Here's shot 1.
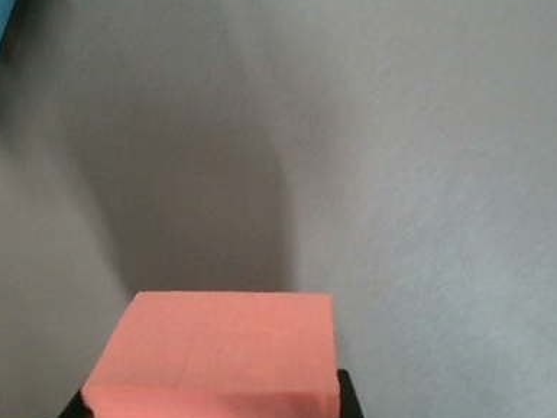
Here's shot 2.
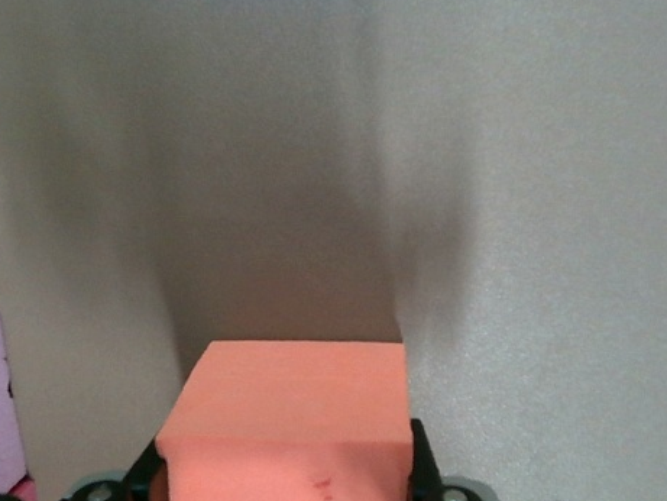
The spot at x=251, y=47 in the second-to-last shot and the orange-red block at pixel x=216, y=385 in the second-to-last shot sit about 0.128 m from each other.
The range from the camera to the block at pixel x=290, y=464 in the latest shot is 0.123 m.
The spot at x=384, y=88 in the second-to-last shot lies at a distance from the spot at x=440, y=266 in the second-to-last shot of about 0.073 m.
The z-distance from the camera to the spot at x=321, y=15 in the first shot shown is 0.201 m.
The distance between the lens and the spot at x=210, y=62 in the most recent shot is 0.164 m.
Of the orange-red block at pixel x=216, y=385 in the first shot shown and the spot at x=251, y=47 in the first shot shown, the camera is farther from the spot at x=251, y=47 in the first shot shown.
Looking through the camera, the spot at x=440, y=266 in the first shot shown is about 0.222 m away.
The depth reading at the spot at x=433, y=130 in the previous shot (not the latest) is 0.209 m.
